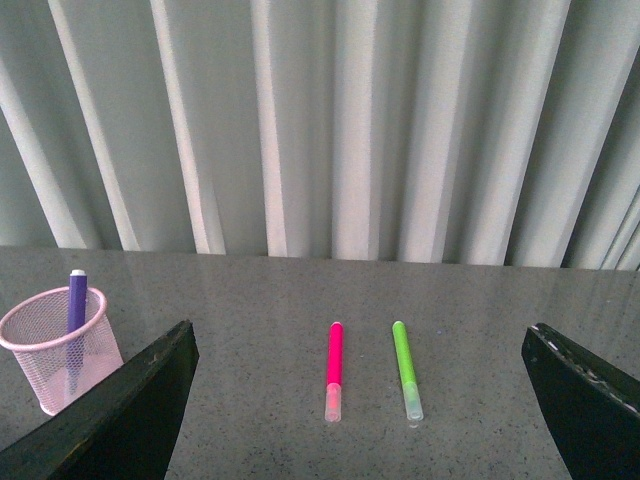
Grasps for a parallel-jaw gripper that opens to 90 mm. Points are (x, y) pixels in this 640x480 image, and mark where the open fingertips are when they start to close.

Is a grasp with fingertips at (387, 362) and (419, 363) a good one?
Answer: Yes

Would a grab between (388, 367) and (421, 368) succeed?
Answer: Yes

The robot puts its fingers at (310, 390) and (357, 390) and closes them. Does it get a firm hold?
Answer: Yes

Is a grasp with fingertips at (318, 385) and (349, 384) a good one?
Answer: Yes

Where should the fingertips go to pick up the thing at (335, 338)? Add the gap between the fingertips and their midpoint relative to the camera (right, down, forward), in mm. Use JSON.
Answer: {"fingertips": [[318, 369], [352, 370]], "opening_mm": 38, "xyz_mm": [16, 139, 442]}

